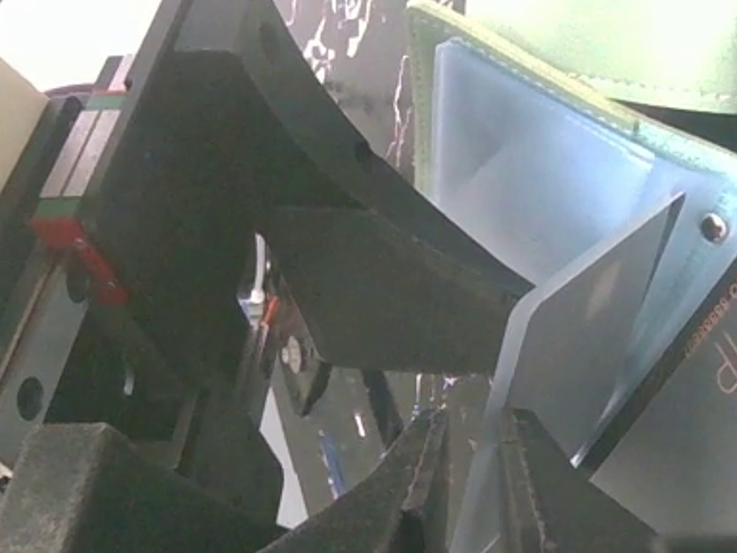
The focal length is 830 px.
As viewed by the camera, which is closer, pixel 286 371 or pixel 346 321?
pixel 346 321

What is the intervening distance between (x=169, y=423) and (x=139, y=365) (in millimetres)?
14

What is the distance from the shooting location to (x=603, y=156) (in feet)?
0.549

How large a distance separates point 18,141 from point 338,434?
0.986ft

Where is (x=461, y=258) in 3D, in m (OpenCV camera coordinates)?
(0.020, -0.004, 0.172)

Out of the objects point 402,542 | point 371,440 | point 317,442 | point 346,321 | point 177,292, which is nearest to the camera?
point 402,542

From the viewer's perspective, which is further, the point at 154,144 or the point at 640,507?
the point at 640,507

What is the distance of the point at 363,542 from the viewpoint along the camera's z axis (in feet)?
0.272

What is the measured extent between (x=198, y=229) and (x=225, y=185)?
0.014 meters

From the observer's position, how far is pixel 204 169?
162 millimetres

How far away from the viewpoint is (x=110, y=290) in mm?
138

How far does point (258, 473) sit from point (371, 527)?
10.3 cm

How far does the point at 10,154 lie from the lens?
135 mm

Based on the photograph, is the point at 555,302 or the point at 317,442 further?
the point at 317,442

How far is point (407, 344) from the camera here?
7.84 inches

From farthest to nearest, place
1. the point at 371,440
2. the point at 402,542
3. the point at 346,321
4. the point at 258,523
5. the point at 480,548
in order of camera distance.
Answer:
the point at 371,440 > the point at 346,321 > the point at 480,548 > the point at 258,523 > the point at 402,542

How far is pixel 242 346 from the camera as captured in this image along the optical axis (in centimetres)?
18.2

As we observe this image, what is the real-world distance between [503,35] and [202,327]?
91 millimetres

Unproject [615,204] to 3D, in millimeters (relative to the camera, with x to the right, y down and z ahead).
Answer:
(53, -15, 172)

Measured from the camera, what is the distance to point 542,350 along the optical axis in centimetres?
16.0

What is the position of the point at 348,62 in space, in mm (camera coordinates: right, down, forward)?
(-7, -91, 366)

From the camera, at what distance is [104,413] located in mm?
146

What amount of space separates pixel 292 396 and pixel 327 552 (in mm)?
392
